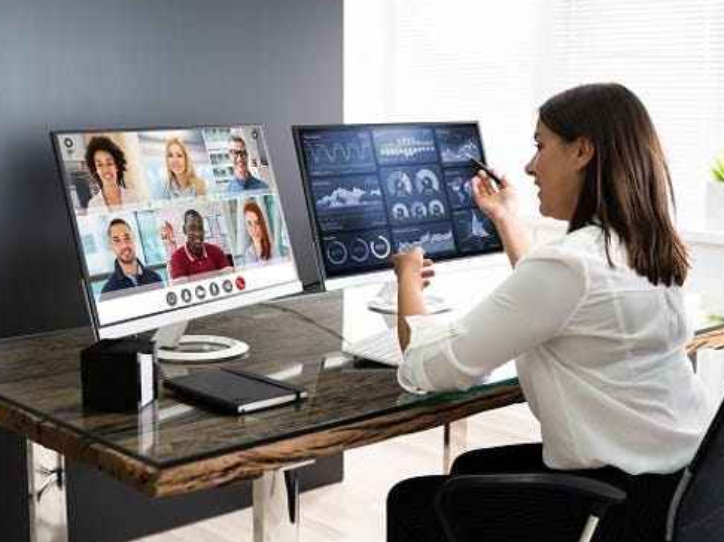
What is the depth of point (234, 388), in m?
1.938
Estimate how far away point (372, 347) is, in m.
2.288
